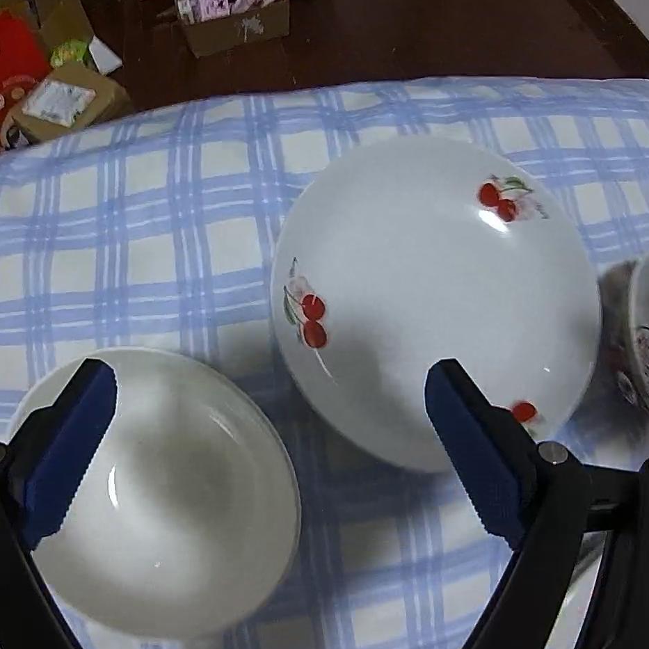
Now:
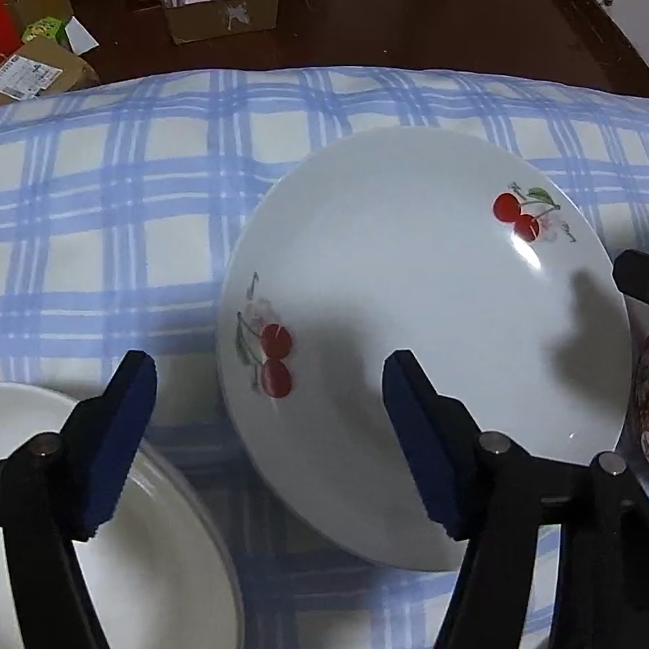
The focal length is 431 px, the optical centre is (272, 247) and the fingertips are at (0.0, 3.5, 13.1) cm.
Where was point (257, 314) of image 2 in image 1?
[297, 287]
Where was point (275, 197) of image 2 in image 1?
[305, 200]
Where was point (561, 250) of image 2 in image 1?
[536, 226]
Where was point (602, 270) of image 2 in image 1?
[572, 241]
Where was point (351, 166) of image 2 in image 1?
[364, 172]
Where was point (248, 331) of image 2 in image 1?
[292, 300]
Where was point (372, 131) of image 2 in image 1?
[377, 143]
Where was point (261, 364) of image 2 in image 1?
[303, 324]
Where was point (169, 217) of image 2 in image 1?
[224, 220]
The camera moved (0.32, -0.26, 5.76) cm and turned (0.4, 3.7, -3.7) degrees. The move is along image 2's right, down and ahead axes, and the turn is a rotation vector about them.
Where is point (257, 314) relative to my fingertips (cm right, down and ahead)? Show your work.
In image 1: (297, 287)
Lens distortion: small
Without the rotation = (297, 287) rotated by (-0.4, -3.7, 3.7) degrees = (266, 291)
Disparity in y = 291 - 314 = -23 px
Pixels from centre = 291 - 247 = 44 px
Depth = (focal length * move down - pixels from centre * move ahead) / disparity = (431 * (-0.26) - 44 * 5.76) / (-23) = (-112.06 - 253.44) / (-23) = -365.5 / (-23) = 15.9 cm
Right of the camera = (x - centre x) * depth / focal length = (257 - 272) * 15.9 / 431 = -0.6 cm
Down from the camera = (y - centre y) * depth / focal length = (314 - 247) * 15.9 / 431 = 2.5 cm
From the fingertips = (right, down, depth) - fingertips = (-0.6, 2.5, 15.9) - (0.0, 3.5, 13.1) = (-0.6, -1.0, 2.8) cm
Between the fingers? no
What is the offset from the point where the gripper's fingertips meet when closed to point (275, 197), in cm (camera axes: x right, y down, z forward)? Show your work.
In image 1: (305, 200)
Lens distortion: small
Without the rotation = (305, 200) rotated by (-0.4, -3.7, 3.7) degrees = (280, 205)
Disparity in y = 205 - 197 = 8 px, too small to triangulate
Depth ~ 17.0 cm
Right of the camera = (x - centre x) * depth / focal length = (275 - 272) * 17.0 / 431 = 0.1 cm
Down from the camera = (y - centre y) * depth / focal length = (197 - 247) * 17.0 / 431 = -2.0 cm
From the fingertips = (right, down, depth) - fingertips = (0.1, -2.0, 17.0) - (0.0, 3.5, 13.1) = (0.1, -5.5, 3.9) cm
Between the fingers? no
